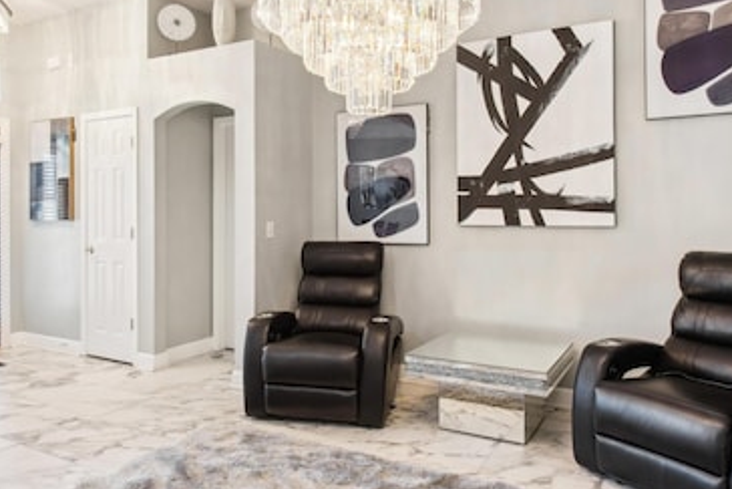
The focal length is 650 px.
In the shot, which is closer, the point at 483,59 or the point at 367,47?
the point at 367,47

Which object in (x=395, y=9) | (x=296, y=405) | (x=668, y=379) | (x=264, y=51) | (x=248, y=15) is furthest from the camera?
(x=248, y=15)

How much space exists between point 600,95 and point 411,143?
129 centimetres

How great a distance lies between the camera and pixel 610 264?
3938 mm

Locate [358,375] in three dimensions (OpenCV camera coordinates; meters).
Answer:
(-0.04, 0.74, 3.75)

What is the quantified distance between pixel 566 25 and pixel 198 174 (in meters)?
3.14

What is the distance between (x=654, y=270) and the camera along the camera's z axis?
3.84 m

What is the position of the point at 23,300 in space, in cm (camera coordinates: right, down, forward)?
(-308, 50, 589)

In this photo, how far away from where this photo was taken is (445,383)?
370 centimetres

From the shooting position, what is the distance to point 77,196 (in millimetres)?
5452

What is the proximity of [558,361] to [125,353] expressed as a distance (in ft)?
11.1

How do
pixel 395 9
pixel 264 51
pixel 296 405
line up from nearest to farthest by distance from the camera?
pixel 395 9
pixel 296 405
pixel 264 51

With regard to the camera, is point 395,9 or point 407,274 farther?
point 407,274

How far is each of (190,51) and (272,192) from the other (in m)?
1.53

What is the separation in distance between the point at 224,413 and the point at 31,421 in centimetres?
111

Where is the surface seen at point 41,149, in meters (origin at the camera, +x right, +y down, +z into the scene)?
(-2.81, -0.82, 5.63)

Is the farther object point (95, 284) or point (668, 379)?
point (95, 284)

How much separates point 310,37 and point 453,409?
2186mm

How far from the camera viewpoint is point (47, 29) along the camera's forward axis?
5.57m

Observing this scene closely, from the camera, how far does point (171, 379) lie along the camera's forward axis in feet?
15.8

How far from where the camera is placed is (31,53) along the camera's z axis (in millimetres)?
5679

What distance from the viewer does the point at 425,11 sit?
252 centimetres

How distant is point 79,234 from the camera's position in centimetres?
548
